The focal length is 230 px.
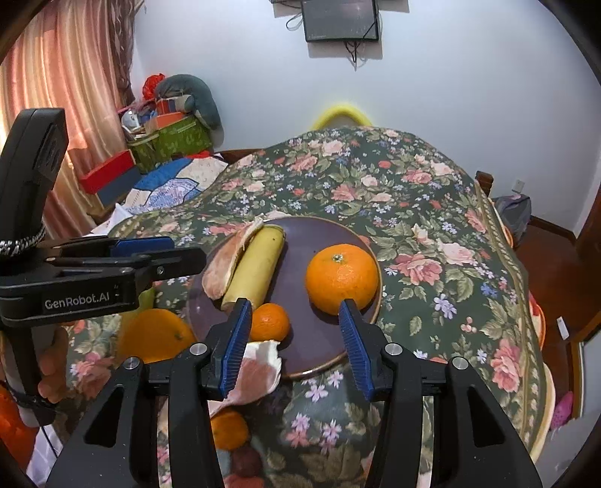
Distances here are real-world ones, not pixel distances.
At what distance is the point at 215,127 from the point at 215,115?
11.4 centimetres

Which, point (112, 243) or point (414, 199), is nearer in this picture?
point (112, 243)

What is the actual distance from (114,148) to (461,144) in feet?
7.640

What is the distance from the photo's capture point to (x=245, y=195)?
1.486 ft

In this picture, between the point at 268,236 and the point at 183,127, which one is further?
the point at 183,127

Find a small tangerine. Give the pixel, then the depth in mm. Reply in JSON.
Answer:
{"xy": [269, 321], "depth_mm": 173}

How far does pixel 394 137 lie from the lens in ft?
1.641

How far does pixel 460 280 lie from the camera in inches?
8.01

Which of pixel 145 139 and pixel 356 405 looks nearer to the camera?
pixel 356 405

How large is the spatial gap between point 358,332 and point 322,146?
1.683 feet

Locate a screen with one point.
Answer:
(341,19)

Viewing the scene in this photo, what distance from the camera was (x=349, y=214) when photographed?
359mm

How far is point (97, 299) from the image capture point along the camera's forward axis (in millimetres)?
71

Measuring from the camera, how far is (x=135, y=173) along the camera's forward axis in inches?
35.85

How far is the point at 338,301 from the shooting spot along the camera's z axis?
177mm

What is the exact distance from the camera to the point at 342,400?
141 mm

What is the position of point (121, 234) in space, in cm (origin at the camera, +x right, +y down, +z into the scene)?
(-34.4, -3.0, 37.3)

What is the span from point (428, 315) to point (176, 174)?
1034 mm

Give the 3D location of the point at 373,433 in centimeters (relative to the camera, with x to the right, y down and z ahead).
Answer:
(5.7, 13.1, 11.9)
